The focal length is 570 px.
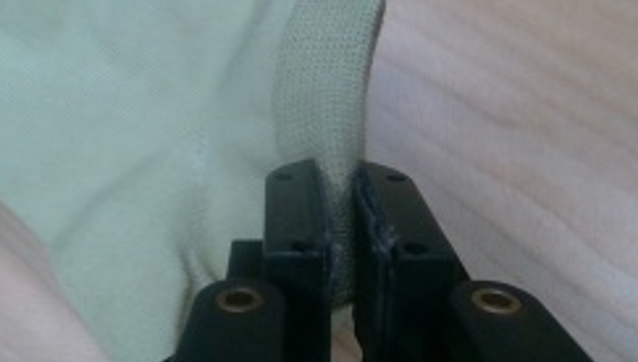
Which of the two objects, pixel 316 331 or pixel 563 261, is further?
pixel 563 261

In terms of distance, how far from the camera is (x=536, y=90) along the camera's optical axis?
169 millimetres

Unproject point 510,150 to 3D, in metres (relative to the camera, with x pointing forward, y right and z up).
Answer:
(0.165, 0.053, 0.008)

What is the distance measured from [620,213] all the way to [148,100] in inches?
4.98

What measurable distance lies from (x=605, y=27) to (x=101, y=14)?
143 millimetres

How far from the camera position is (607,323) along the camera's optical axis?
0.149 m

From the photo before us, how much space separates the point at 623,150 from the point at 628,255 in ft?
0.096

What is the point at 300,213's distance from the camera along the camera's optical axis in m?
0.084

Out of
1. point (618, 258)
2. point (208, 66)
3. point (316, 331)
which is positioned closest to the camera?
point (316, 331)

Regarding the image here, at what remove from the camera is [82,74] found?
5.70 inches

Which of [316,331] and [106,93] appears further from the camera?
[106,93]

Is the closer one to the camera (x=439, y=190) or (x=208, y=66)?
(x=208, y=66)

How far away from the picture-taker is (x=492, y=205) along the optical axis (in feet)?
0.525

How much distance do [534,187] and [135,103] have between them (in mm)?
109

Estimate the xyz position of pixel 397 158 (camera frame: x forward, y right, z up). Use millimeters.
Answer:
(166, 22, 6)

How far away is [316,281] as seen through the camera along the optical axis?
0.076 m

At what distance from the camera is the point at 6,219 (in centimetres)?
16.9

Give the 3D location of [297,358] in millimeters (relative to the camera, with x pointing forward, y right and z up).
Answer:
(77, -3, -24)

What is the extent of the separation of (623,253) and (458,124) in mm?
54

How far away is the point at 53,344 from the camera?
0.512 ft

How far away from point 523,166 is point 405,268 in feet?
0.329

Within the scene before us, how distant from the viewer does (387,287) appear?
0.253 feet

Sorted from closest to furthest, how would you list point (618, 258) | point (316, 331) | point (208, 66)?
point (316, 331), point (208, 66), point (618, 258)
